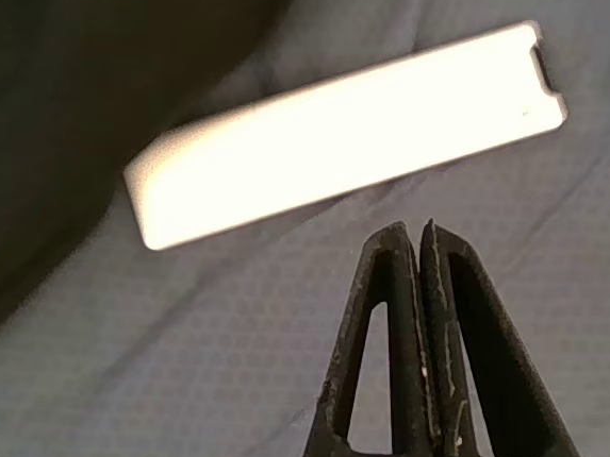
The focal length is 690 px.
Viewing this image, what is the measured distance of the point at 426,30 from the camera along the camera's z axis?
12.77 inches

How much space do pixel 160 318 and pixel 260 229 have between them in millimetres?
58

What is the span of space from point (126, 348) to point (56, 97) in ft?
0.357

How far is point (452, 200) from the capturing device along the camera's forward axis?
0.307m

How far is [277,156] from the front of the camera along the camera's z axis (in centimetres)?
30.7

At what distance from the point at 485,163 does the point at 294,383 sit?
13.2cm

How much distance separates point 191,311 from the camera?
296mm

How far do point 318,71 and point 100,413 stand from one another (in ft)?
0.592

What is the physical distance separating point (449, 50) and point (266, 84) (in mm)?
86

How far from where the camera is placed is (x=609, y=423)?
0.281 meters

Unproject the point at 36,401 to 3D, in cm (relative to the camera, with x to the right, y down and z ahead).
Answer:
(-11.0, 7.1, 28.4)

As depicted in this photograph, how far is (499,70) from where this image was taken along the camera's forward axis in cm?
30.9

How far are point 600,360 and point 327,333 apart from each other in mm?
121

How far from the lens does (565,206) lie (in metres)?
0.304

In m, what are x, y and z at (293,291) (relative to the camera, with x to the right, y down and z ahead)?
(-0.005, 0.028, 0.296)

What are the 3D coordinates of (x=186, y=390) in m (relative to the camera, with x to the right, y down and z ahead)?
(-0.049, 0.068, 0.284)

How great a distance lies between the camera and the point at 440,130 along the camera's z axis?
30.5 centimetres

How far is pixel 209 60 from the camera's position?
302 millimetres
